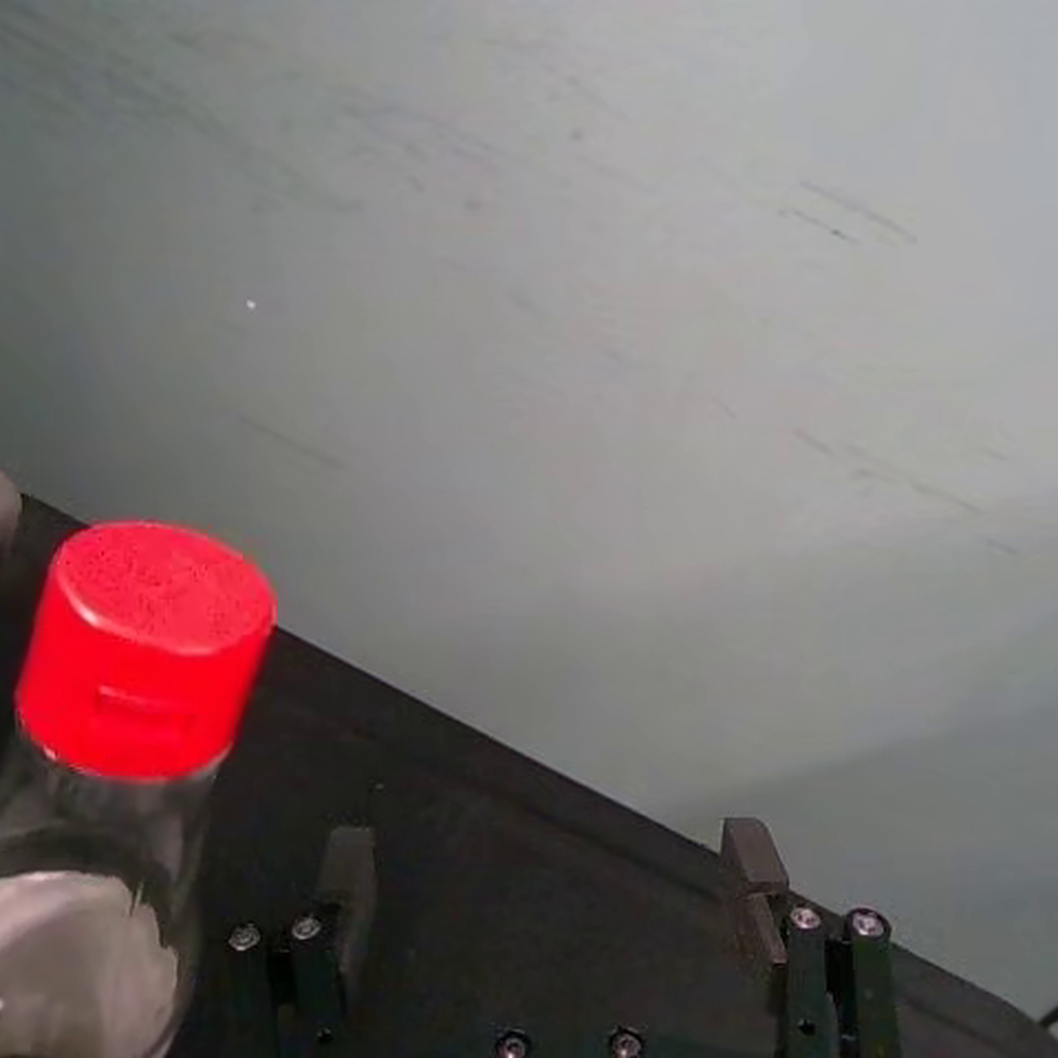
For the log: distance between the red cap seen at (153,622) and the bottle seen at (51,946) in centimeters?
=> 5.6
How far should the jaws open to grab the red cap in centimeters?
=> 2.7
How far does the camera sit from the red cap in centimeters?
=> 10.4
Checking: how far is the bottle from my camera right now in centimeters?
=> 12.2
